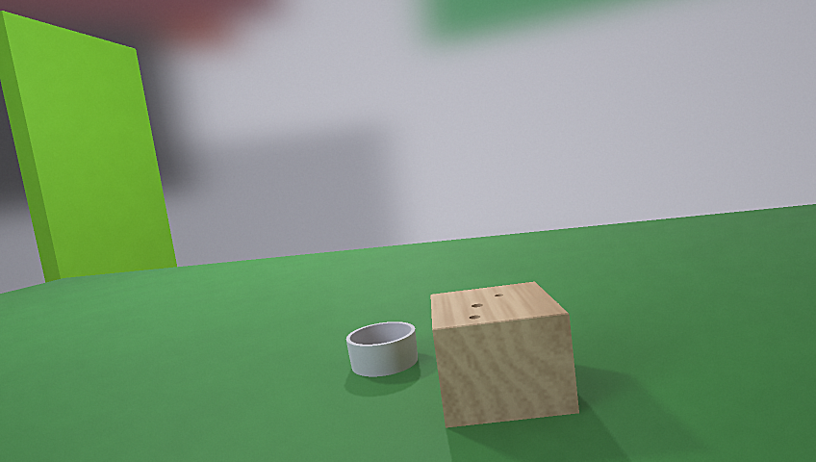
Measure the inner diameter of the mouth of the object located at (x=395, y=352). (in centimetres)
4.0 cm
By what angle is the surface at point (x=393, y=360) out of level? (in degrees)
87 deg
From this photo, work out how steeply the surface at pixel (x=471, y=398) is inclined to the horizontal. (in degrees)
90 deg
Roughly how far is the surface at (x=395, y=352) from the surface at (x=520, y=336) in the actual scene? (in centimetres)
9.8 cm
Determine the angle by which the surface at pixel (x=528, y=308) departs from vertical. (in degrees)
90 deg
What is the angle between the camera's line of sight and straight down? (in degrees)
84 deg
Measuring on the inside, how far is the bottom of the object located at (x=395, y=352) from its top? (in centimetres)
1.6 cm
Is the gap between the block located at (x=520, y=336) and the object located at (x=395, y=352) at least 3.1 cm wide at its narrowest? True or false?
false
